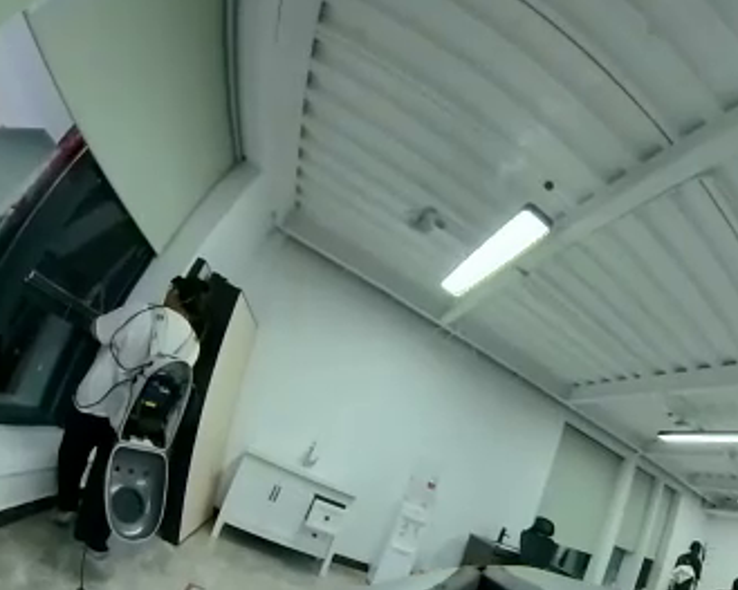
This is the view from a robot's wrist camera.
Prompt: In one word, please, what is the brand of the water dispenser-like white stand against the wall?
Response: Unknown

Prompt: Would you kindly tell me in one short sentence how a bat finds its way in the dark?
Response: Most bats use echolocation, listening for the echoes of their own calls.

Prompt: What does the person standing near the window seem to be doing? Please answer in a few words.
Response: Possibly handling something by the window

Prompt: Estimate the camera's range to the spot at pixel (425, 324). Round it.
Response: Approximately 3.9 m

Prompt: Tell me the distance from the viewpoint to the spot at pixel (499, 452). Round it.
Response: Approximately 3.5 m

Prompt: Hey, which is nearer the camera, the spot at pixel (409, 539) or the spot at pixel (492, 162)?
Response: The spot at pixel (492, 162)

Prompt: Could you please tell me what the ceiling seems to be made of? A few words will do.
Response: Corrugated metal, painted white

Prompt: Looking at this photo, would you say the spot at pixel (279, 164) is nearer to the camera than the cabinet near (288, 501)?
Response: No

